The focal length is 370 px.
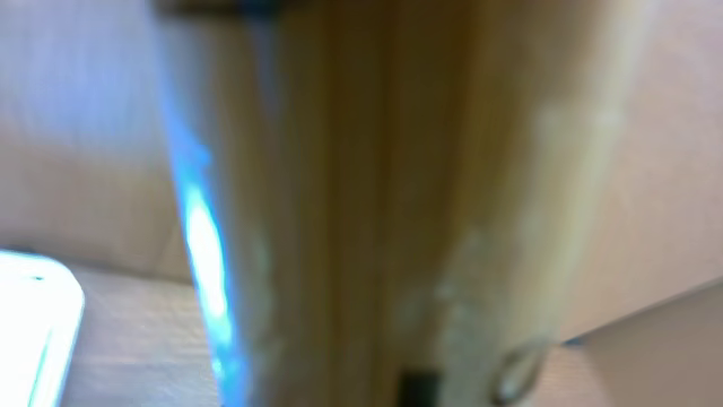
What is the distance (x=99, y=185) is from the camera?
0.258 metres

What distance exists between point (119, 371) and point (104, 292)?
6.5 centimetres

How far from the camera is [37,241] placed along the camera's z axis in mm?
286

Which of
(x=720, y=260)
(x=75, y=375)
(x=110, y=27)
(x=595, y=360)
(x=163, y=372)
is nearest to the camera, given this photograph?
(x=110, y=27)

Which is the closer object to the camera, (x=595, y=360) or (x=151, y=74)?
(x=151, y=74)

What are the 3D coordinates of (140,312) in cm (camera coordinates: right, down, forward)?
(-18.1, 9.2, 30.3)

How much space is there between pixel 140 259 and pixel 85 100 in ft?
0.541

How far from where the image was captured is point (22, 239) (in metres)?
0.284

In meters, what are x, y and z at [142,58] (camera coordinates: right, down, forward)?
(-0.115, -0.077, 0.194)

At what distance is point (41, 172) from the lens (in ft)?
0.797

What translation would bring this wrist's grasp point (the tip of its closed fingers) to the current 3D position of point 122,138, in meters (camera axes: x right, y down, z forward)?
(-0.150, -0.075, 0.136)

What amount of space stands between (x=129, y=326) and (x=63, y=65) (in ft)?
0.660

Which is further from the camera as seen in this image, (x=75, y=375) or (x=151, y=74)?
(x=75, y=375)

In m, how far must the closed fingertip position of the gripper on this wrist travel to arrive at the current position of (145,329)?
0.276

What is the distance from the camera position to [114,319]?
290 mm

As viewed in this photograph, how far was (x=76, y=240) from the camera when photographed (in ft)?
0.973

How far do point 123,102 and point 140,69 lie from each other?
0.088 ft

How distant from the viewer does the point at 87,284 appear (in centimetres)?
29.4

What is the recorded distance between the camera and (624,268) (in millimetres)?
463

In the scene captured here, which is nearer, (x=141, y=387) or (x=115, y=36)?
(x=115, y=36)

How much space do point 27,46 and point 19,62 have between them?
0.012 meters

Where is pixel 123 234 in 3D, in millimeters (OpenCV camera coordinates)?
(-194, 27, 300)

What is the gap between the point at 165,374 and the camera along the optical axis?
0.286 m

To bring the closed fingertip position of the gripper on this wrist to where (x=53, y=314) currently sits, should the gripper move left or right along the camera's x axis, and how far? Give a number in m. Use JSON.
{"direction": "left", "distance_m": 0.172}

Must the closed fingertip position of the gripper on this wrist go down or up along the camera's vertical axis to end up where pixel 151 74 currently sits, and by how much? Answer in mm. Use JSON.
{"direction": "up", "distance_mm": 105}

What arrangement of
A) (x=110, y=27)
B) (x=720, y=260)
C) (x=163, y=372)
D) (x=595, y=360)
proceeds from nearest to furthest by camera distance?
(x=110, y=27) < (x=163, y=372) < (x=720, y=260) < (x=595, y=360)
